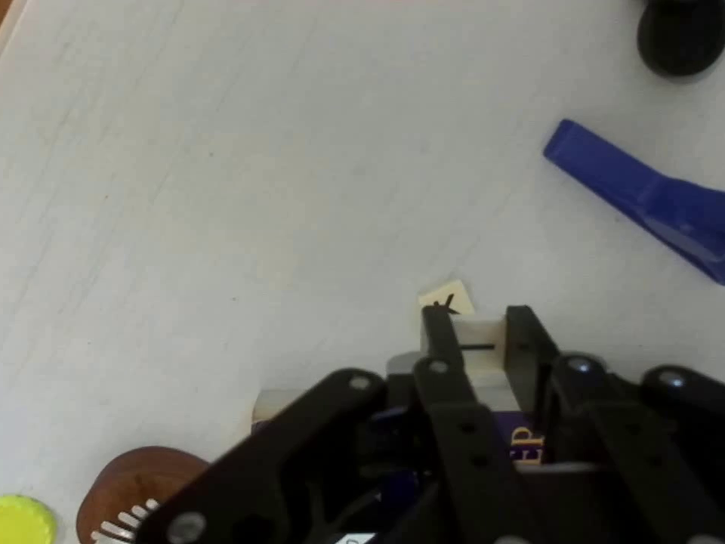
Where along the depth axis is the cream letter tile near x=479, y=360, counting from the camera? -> The depth is 17.2 cm.
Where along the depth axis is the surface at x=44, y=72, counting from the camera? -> The depth is 18.4 cm.
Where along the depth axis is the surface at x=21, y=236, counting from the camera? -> The depth is 19.7 cm.
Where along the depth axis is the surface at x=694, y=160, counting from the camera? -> The depth is 20.9 cm.
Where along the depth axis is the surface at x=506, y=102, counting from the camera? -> The depth is 19.7 cm.
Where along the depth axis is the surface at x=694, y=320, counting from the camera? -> The depth is 22.8 cm.
